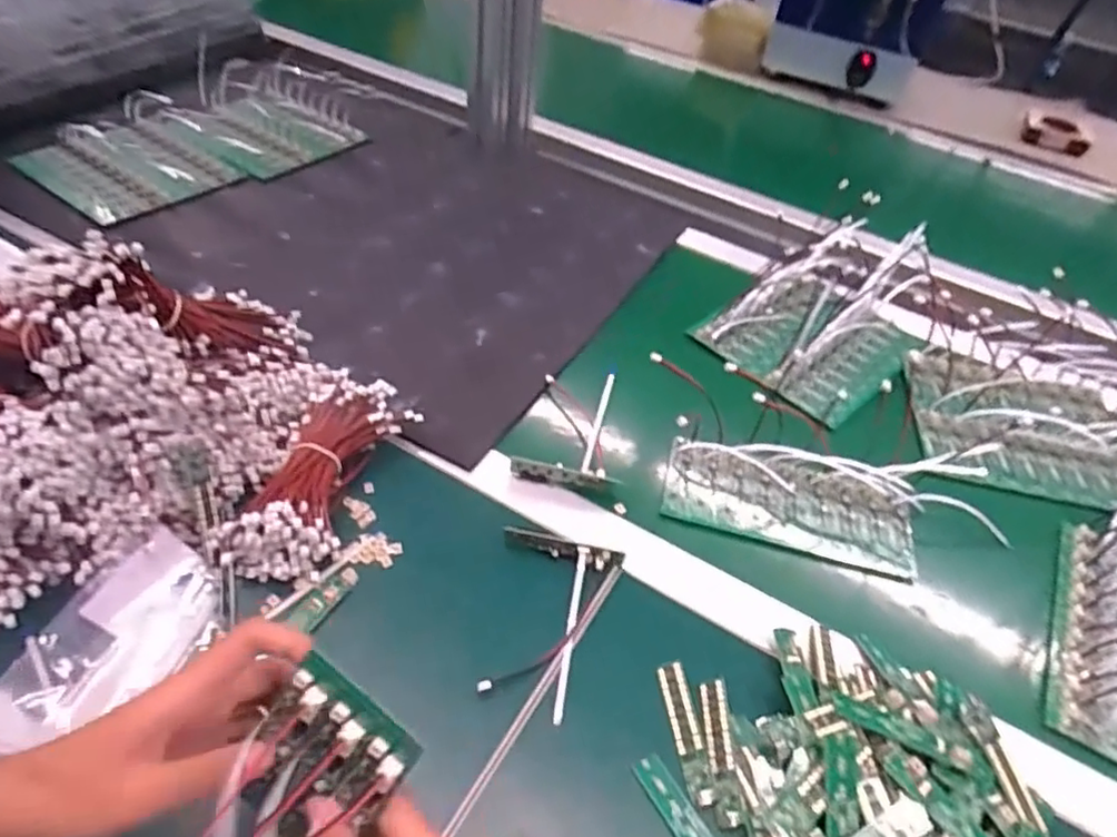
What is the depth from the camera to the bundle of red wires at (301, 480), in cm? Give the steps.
Edges: (387, 384), (243, 579)
Physical span across the line of sight ≈ 18.0 cm
Span in pixels = √((387 − 243)² + (579 − 384)²) = 242 px
Focal length ≈ 700 px
Depth = focal length × physical span ÷ span in pixels = 700 × 18.0 ÷ 242 = 52.1 cm
